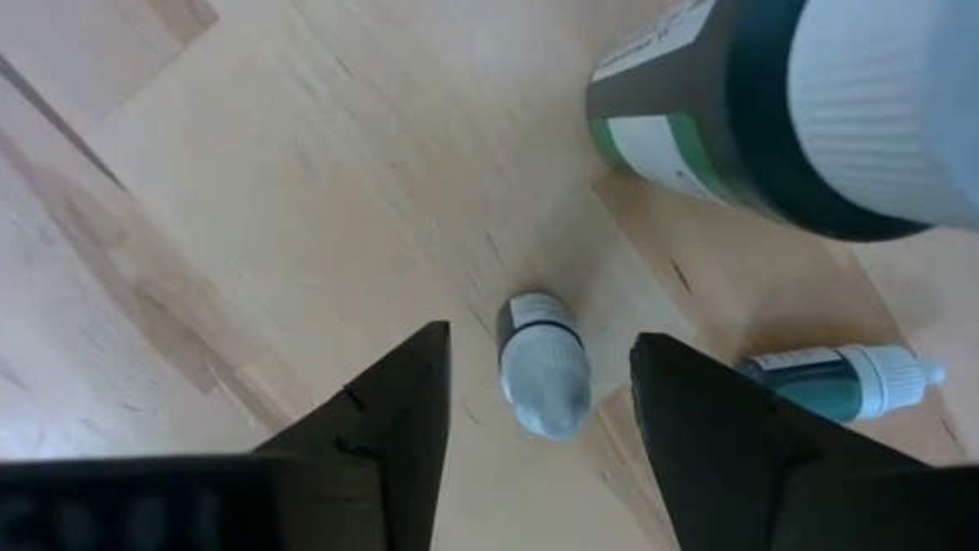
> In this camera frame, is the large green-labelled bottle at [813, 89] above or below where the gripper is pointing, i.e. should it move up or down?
The answer is up.
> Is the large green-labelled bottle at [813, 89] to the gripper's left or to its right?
Right, I think.
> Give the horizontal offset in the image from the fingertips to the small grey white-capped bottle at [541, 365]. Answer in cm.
0.2 cm left, more or less.
